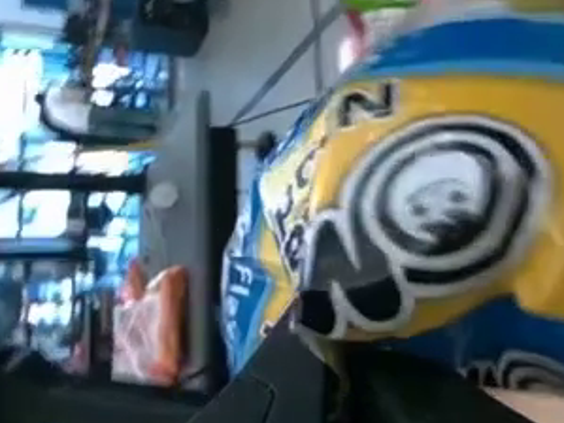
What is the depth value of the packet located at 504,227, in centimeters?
8.0
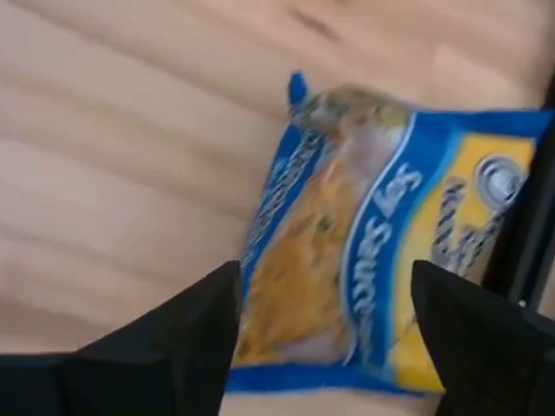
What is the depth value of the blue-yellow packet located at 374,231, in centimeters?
12.9
